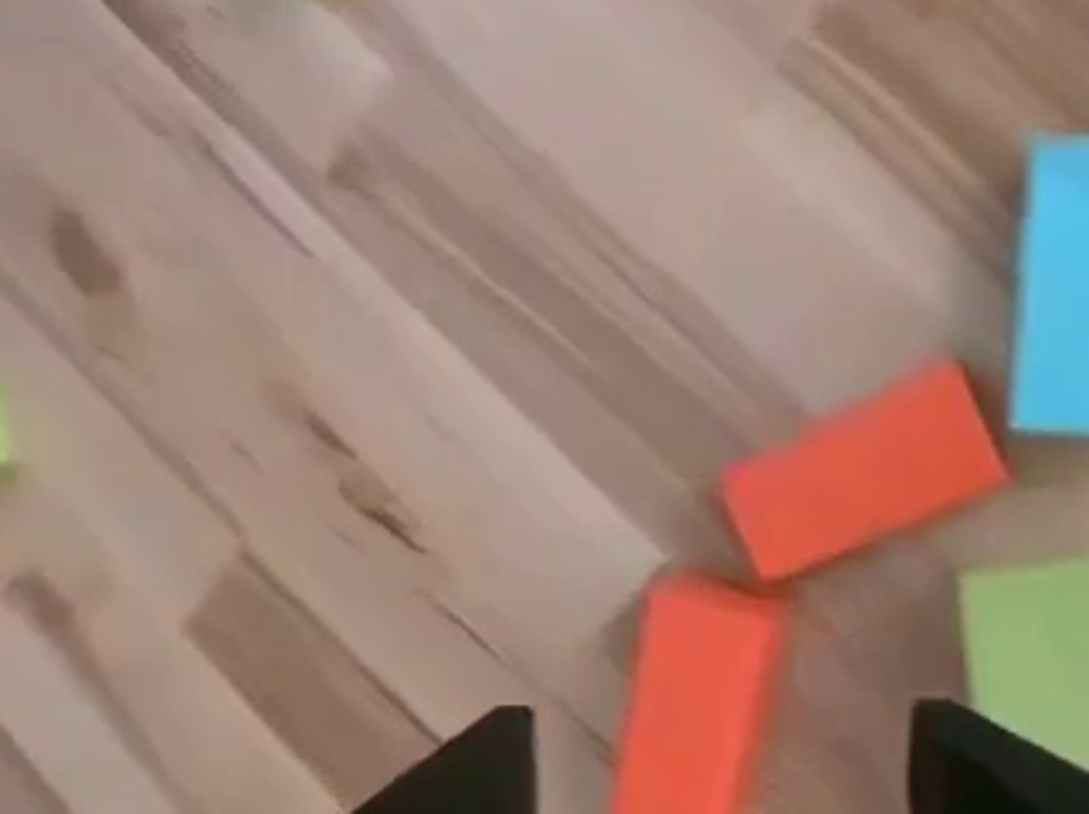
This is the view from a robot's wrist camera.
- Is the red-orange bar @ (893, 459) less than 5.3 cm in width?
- Yes.
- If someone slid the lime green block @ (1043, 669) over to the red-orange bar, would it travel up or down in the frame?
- Up.
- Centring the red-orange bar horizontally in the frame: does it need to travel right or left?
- Left.
